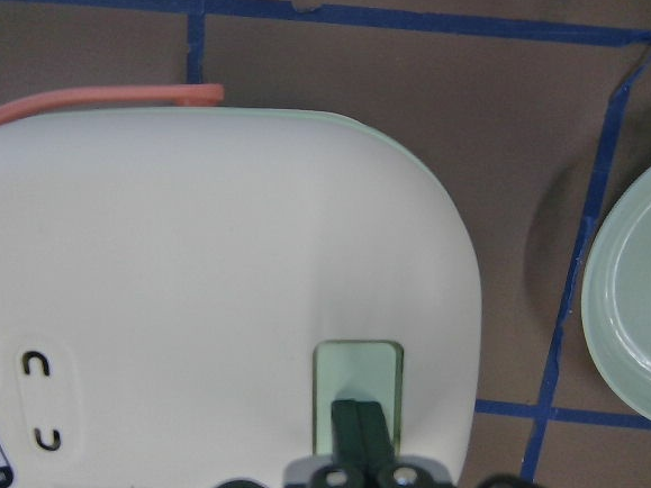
Between point [341, 100] and point [45, 359], what's closest to the camera? Point [45, 359].
Distance of point [362, 448] from the lens (millimetres)? A rough figure will do. Spell it out. One hundred twenty-nine millimetres.
Between point [45, 359] and point [362, 448], what's the distance (millimetres)? A rough figure will do. Spell it out. Ninety-four millimetres.
Compute the depth of point [90, 314] in camera coordinates. Answer in millimetres. A rough figure will do. Spell it out. One hundred forty-five millimetres.
How far from point [90, 314] is point [341, 100] (millimetres)? A rough figure will do. Spell it out. Two hundred four millimetres.
What's the distance from my viewpoint to point [512, 341] (millimetres)? A rough figure will do. Spell it out. Three hundred forty-one millimetres.
